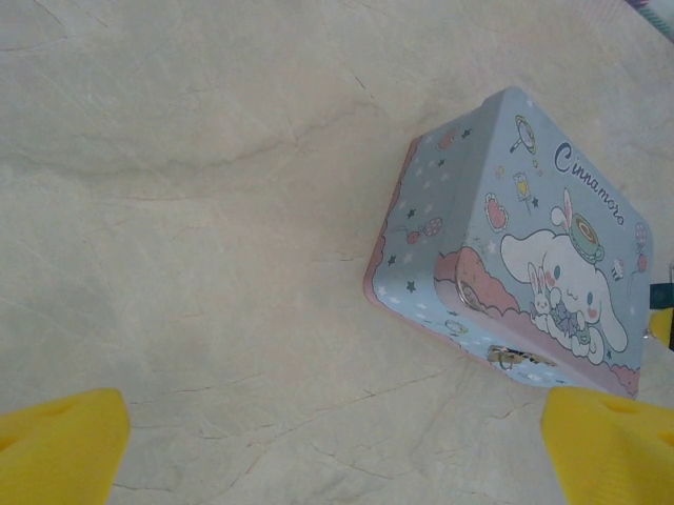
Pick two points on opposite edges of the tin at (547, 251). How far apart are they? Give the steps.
Physical size: about 18.6 cm
Edge pixels: (403, 171), (648, 307)
Size in pixels = sqrt((648 - 403)^2 + (307 - 171)^2) = 280 px
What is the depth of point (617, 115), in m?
0.454
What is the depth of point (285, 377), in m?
0.214
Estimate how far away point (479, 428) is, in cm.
28.4
